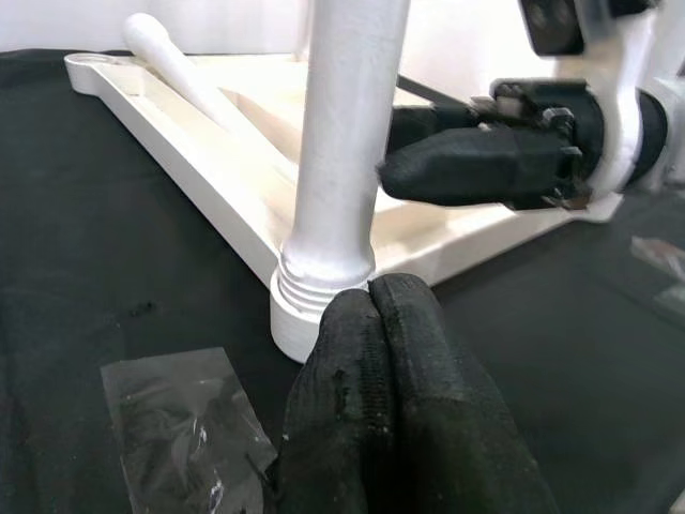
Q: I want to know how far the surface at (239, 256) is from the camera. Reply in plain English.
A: From the lens, the surface at (239, 256) is about 27.6 cm away.
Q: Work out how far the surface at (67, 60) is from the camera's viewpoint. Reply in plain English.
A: The surface at (67, 60) is at a depth of 45.5 cm.
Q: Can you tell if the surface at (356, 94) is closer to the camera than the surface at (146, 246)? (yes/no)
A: yes
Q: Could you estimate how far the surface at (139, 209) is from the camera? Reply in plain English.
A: The surface at (139, 209) appears at a camera distance of 31.0 cm.
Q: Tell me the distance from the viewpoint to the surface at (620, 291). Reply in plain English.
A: From where the picture was taken, the surface at (620, 291) is about 33.2 cm away.
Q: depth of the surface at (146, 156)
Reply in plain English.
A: The depth at the surface at (146, 156) is 37.2 cm.
